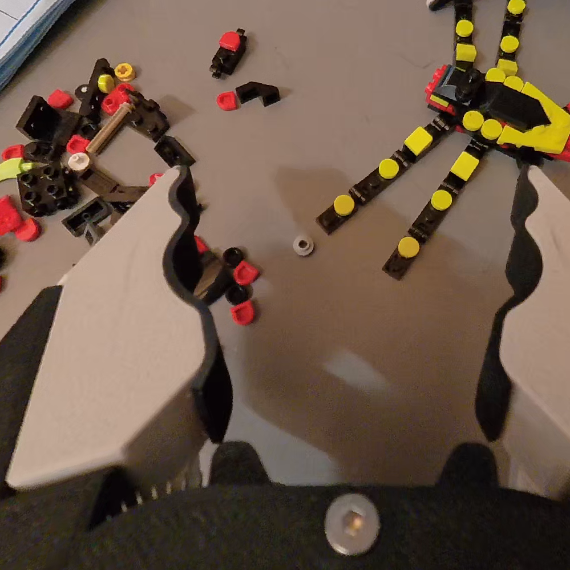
depth check: pixel [413, 125] beyond pixel [145, 399]? Write 1 for yes and 0 for no.
=> 1
camera to pixel [408, 352] distance pls
In centimetres, please.
=> 16.8 cm
Checking: how far is the small grey round stud at [303, 245] from pixel [408, 352], in centimetres?
=> 5.6 cm
How far is it from pixel [413, 125] over to pixel [448, 395], in centimetres?
=> 11.1 cm
In the actual world, pixel [255, 231] is how far from pixel [508, 244], in centimetres?
=> 10.1 cm
Estimate depth: the small grey round stud at [303, 245]. In centimetres, please.
=> 18.0 cm
In this picture, how far from the camera is pixel [508, 244], in centimetres?
=> 17.1 cm
What depth does the camera see pixel [255, 231] at, in centimetres?
=> 18.5 cm
